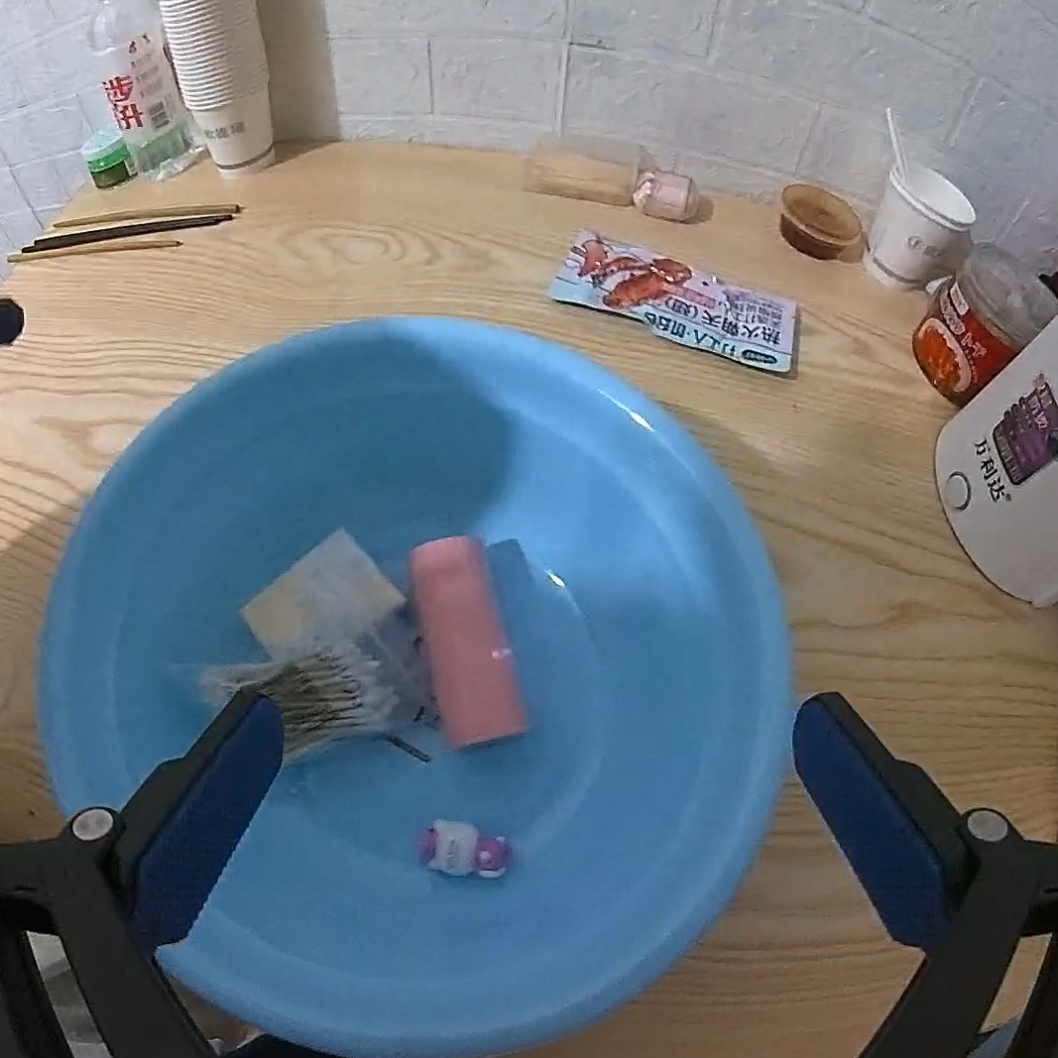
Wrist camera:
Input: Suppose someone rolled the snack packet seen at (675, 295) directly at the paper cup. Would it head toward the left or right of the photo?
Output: Right
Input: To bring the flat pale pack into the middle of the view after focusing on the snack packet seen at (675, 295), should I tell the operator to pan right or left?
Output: Left
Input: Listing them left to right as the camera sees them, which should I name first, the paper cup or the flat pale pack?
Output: The flat pale pack
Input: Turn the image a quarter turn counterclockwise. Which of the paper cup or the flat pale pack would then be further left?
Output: The paper cup
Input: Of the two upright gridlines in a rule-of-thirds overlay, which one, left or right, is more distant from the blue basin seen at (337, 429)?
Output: Right
